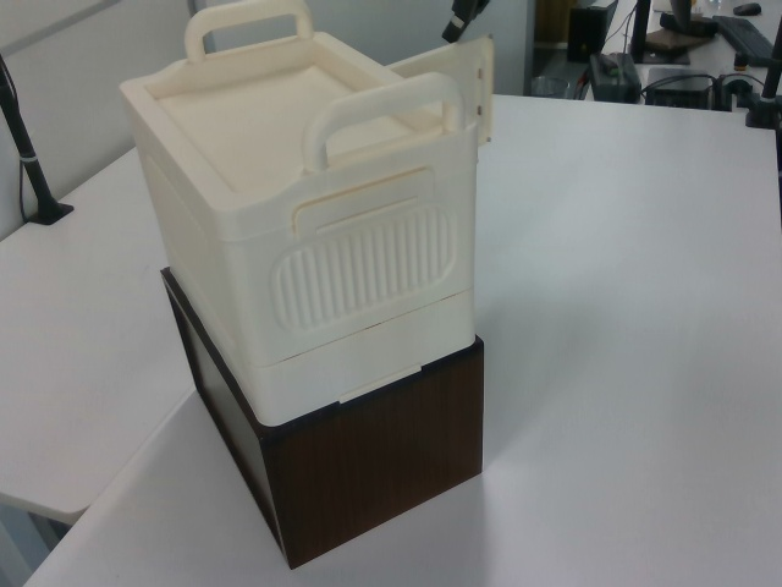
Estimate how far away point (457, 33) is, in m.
1.014
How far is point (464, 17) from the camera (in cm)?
97.4
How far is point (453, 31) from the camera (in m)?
1.007
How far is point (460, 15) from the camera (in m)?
0.979
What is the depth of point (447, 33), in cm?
101.2
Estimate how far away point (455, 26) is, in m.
1.004
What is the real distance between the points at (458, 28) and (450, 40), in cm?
2.4
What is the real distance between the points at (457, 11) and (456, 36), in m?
0.044
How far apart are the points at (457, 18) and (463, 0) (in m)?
0.049
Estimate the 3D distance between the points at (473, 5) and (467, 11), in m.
0.016
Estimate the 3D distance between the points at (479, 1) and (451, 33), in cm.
5.8
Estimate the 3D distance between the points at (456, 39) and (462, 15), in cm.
4.7
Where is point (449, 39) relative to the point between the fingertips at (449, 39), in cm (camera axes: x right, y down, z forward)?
-0.1, 0.2, -0.7
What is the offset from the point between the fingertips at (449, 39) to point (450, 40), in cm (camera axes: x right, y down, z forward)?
0.1, 0.4, -0.7
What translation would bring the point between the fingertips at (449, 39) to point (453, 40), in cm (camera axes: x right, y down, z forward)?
0.6, 0.5, -0.9
